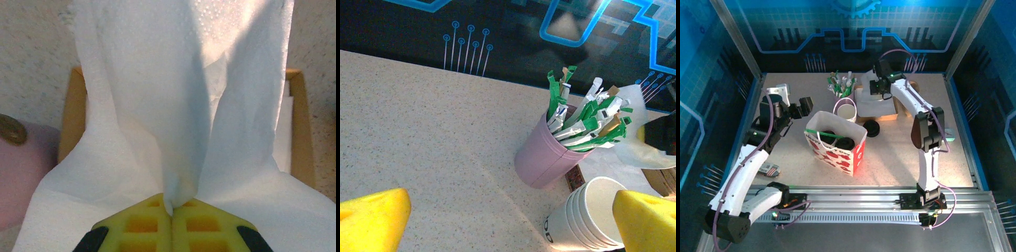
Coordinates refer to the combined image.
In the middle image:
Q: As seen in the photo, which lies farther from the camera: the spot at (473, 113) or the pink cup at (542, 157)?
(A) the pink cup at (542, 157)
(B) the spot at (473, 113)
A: B
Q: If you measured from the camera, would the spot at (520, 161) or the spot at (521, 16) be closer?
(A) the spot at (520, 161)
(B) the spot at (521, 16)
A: A
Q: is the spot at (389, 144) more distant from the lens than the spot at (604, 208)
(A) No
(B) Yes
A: B
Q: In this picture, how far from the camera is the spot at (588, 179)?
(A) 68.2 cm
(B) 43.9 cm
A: B
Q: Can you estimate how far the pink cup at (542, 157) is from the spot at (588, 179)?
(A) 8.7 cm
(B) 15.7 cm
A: B
